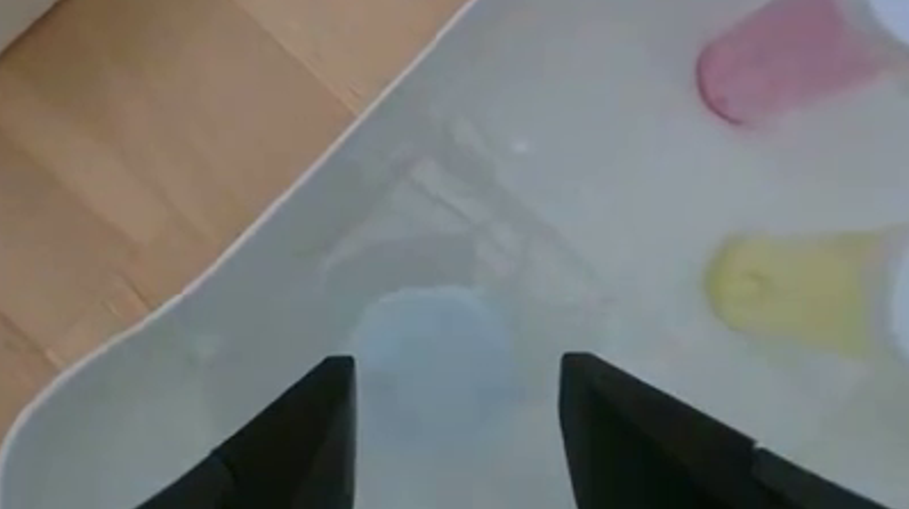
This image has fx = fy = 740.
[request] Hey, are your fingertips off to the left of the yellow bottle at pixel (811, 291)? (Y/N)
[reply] Y.
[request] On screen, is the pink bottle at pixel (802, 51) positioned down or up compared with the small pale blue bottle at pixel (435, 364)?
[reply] Up.
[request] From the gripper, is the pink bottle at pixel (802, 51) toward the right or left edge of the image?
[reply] Right.
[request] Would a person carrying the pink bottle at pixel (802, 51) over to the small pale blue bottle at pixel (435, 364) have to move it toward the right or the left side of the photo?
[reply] Left.
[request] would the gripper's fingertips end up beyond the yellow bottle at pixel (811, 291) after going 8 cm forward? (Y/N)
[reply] Y.
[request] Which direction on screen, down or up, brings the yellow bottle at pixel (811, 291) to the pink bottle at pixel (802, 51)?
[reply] Up.
